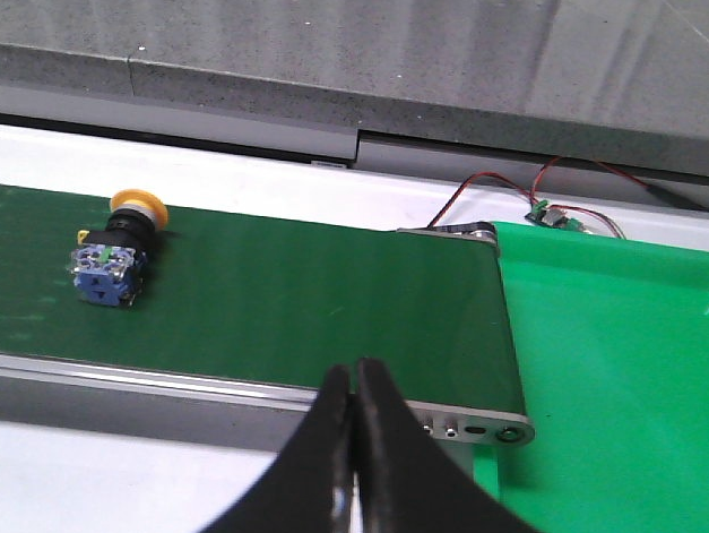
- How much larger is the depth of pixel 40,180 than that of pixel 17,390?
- ~175 mm.
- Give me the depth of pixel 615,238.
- ~527 mm.
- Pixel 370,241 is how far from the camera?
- ~401 mm.
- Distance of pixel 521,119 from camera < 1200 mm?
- Yes.
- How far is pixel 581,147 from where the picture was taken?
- ~527 mm.
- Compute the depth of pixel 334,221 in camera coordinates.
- ~517 mm.
